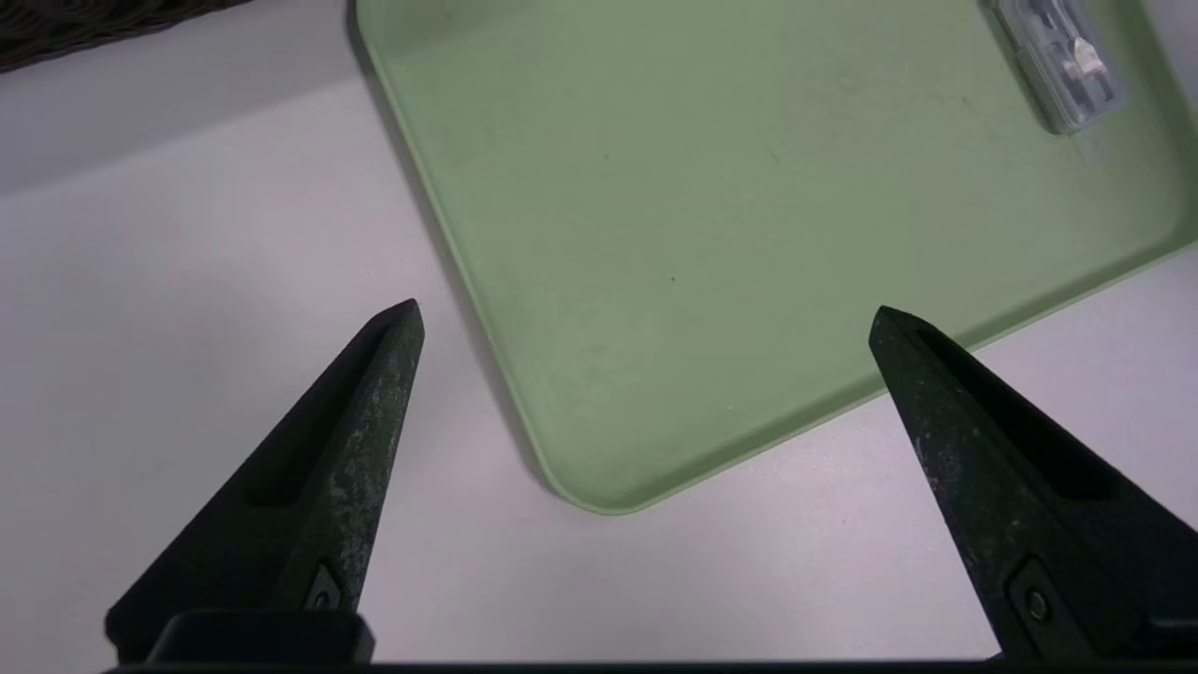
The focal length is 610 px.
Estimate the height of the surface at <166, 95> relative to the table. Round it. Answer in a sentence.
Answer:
Measured up from the table, the surface at <166, 95> is at 0 cm.
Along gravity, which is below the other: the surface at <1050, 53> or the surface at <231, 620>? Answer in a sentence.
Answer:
Of the surface at <1050, 53> and the surface at <231, 620>, the surface at <1050, 53> is lower.
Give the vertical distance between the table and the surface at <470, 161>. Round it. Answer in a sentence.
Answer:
Relative to the table, the height of the surface at <470, 161> is 0 cm.
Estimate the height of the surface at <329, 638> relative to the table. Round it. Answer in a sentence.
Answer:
Measured up from the table, the surface at <329, 638> is at 21 cm.
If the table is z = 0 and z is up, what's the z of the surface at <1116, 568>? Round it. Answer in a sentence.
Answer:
Measured up from the table, the surface at <1116, 568> is at 21 cm.
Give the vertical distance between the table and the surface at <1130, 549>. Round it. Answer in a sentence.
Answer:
The surface at <1130, 549> is 21 cm above the table.
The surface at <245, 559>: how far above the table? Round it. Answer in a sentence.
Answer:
Relative to the table, the height of the surface at <245, 559> is 20 cm.
